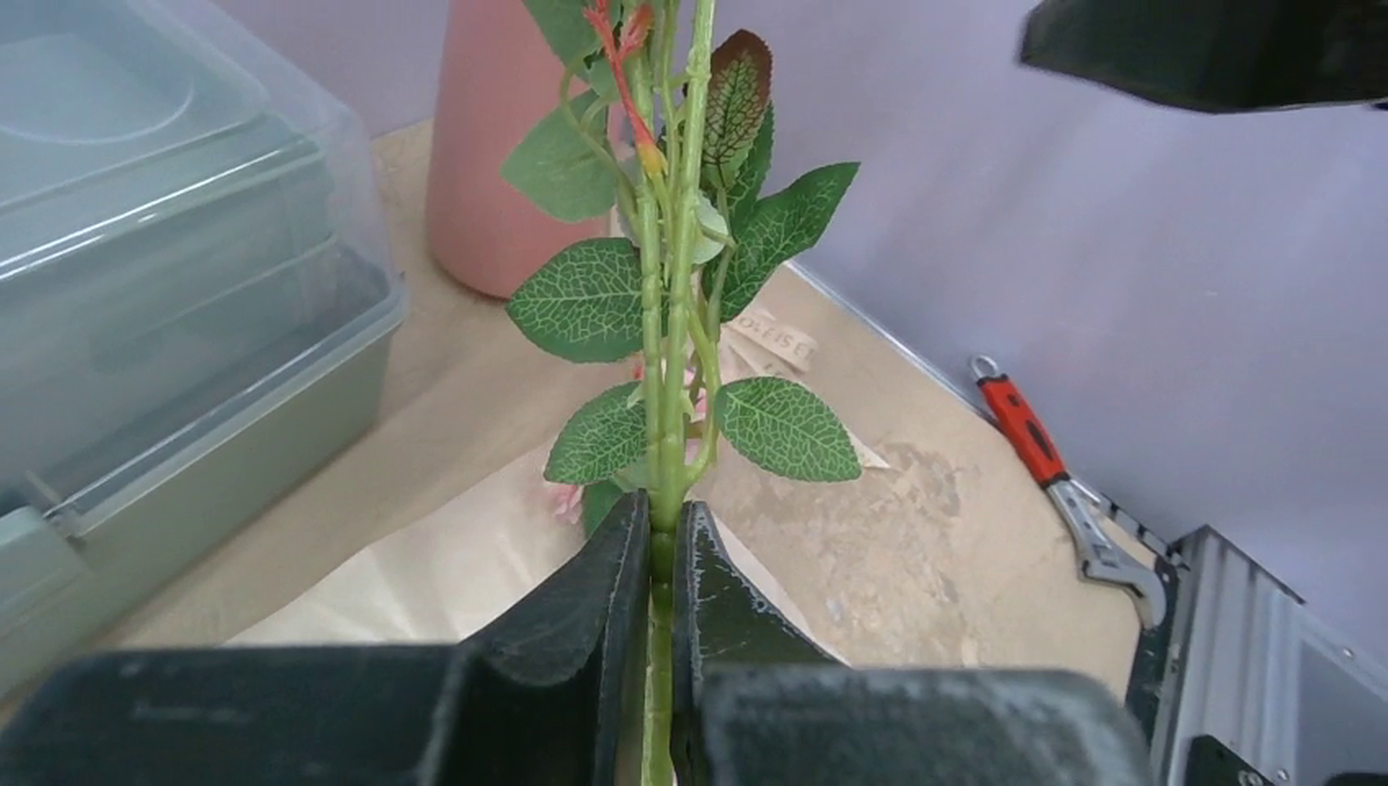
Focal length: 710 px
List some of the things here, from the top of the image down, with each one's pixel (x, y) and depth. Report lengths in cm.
- pink vase: [500, 76]; 38.3 cm
- clear plastic storage box: [202, 300]; 25.7 cm
- red adjustable wrench: [1102, 560]; 54.9 cm
- white paper sheet: [449, 573]; 38.9 cm
- gray metal device: [1249, 667]; 54.6 cm

